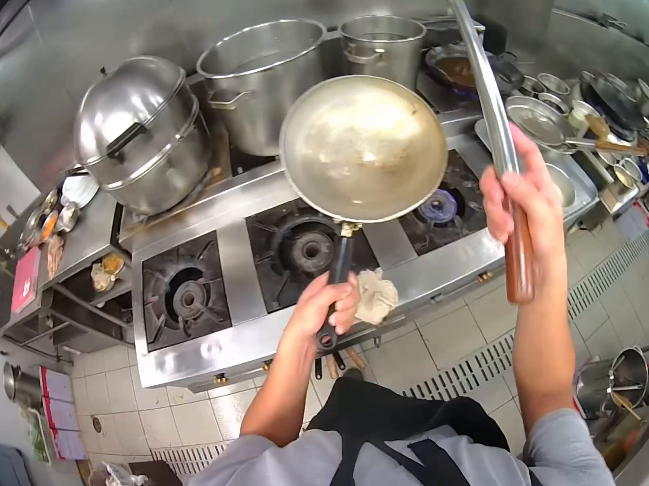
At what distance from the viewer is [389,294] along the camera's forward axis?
0.651m

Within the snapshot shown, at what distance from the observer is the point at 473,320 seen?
1317 millimetres

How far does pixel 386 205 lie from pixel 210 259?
55.6 centimetres

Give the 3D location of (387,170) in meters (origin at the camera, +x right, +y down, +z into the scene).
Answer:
(0.112, -0.131, 0.506)

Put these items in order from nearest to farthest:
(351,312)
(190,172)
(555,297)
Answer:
1. (555,297)
2. (351,312)
3. (190,172)

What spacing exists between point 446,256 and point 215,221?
69.5 cm

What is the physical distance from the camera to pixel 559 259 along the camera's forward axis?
218 mm

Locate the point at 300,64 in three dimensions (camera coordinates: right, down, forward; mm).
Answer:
(-77, -454, 640)

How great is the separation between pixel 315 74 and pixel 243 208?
448mm

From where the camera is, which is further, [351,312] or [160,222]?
[160,222]

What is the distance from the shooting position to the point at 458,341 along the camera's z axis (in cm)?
130.5

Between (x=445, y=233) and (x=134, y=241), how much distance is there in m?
1.021

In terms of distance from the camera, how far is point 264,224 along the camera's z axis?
0.819m

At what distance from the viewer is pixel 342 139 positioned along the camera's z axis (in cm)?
54.3

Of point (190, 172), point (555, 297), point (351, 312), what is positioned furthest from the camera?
point (190, 172)

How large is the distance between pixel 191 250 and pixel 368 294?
0.549m

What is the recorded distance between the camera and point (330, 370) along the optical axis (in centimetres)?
121.3

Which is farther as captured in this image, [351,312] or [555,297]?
[351,312]

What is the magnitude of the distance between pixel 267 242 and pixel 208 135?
1.297ft

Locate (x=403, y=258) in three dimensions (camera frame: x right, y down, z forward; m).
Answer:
(0.234, 0.046, 0.836)

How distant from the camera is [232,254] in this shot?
0.797 metres

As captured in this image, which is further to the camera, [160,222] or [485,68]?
[160,222]

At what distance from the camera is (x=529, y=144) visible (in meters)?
0.227
